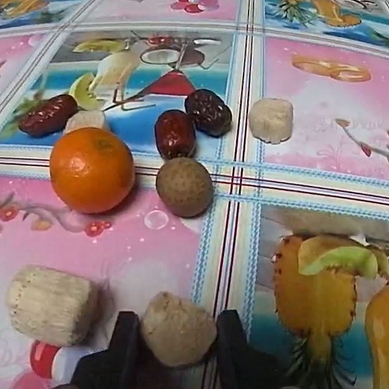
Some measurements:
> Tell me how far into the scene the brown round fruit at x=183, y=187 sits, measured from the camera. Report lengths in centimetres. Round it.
14 centimetres.
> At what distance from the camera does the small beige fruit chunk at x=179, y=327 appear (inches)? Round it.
Around 5 inches.
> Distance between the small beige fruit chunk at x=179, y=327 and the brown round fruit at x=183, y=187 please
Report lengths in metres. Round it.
Best guess: 0.05 metres.
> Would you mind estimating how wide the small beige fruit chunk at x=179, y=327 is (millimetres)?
Best guess: 24 millimetres.
